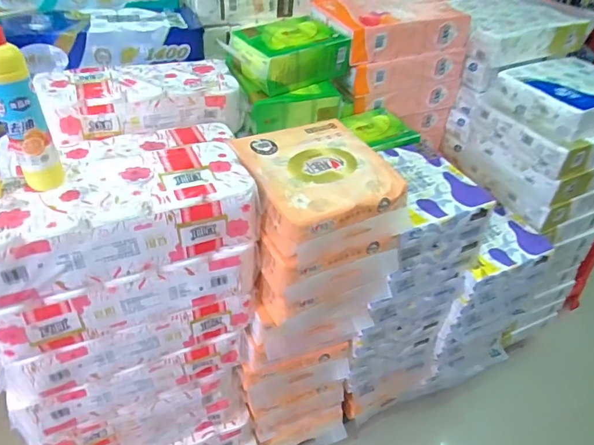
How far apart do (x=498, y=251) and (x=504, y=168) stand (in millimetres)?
261

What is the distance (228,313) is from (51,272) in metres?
0.33

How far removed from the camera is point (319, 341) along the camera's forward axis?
100.0 centimetres

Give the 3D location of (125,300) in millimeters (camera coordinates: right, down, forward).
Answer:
(-289, 131, 747)

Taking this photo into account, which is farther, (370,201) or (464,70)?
(464,70)

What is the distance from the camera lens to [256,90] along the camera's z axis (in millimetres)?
1066

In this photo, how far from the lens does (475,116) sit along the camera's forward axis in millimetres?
1302

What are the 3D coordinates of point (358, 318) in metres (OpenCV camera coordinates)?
(0.138, 0.215, 0.994)

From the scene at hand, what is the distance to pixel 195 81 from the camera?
1.00 metres

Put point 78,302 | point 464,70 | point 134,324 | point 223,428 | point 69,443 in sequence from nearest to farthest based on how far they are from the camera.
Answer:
1. point 78,302
2. point 134,324
3. point 69,443
4. point 223,428
5. point 464,70

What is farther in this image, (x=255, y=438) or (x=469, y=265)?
(x=255, y=438)

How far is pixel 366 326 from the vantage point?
1.01 m

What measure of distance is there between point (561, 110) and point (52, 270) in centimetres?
115.0

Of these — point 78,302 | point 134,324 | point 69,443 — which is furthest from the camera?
point 69,443

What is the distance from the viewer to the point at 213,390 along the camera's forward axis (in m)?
1.02

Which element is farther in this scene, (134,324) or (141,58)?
(141,58)

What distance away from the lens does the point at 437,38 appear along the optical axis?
3.831 feet

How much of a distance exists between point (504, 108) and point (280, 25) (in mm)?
648

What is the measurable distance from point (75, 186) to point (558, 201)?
1.17m

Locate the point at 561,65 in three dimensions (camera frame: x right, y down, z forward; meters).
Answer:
(0.748, -0.446, 1.257)

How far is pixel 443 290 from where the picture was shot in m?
1.11

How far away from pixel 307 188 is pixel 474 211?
1.374 ft

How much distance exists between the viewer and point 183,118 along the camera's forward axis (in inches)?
39.02
